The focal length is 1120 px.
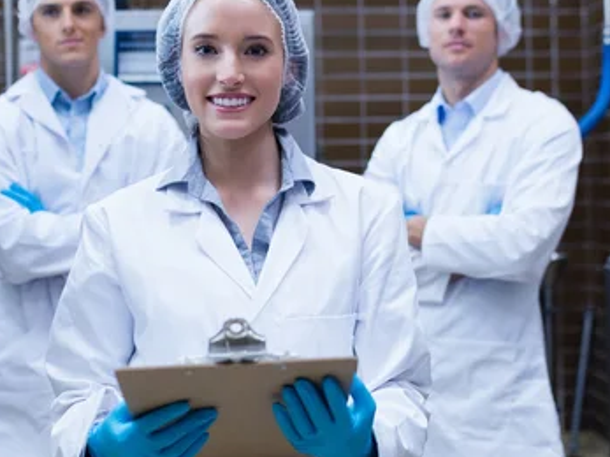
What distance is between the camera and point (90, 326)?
1.26 metres

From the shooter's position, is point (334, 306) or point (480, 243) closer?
point (334, 306)

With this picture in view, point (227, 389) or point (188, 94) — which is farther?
point (188, 94)

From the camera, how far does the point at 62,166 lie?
2.35 metres

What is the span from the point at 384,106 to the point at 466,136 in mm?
1841

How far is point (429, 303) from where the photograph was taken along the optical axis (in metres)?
2.28

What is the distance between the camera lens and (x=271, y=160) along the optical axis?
1356 millimetres

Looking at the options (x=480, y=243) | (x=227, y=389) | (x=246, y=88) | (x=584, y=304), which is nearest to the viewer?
(x=227, y=389)

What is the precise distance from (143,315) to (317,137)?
294 cm

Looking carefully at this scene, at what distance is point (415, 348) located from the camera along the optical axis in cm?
128

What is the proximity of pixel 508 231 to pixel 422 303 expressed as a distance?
0.25 meters

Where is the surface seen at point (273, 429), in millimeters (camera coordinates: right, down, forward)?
(-32, 203, 1130)

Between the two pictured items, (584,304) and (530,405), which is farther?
(584,304)

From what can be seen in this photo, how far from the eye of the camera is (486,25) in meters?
2.45

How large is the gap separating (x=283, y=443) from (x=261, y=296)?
0.56 ft

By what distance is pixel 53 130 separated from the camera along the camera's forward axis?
236cm

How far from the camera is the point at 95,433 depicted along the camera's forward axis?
1167 millimetres

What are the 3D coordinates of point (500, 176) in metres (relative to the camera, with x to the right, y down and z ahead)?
(0.40, -0.11, 2.30)

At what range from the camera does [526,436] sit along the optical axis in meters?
2.20

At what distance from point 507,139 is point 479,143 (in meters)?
0.07

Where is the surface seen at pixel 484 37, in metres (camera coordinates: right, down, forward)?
(0.39, -0.42, 2.44)

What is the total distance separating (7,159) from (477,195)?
972 millimetres

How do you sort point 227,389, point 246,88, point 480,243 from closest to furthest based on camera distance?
point 227,389
point 246,88
point 480,243
